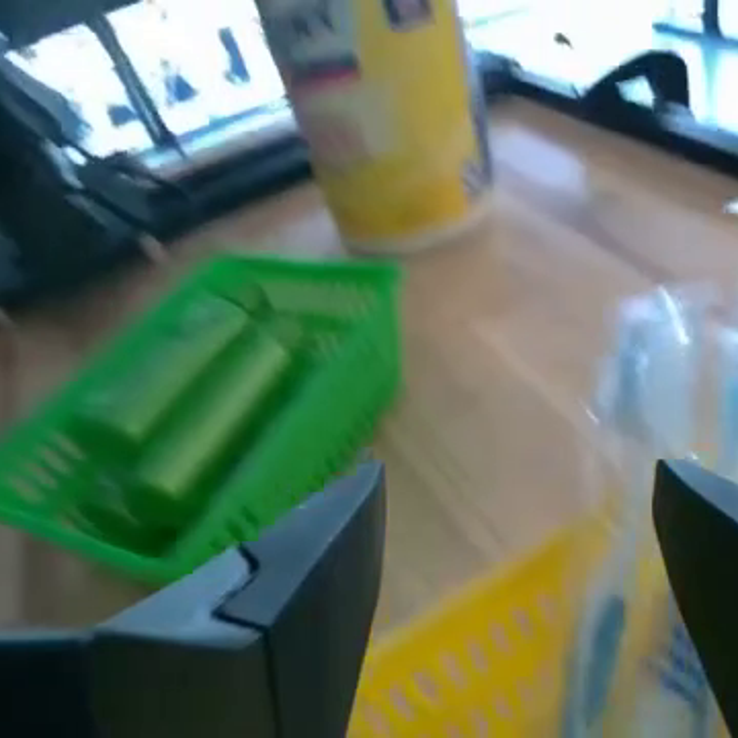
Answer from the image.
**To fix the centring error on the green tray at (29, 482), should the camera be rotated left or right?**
left

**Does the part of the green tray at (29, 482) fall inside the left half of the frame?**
yes

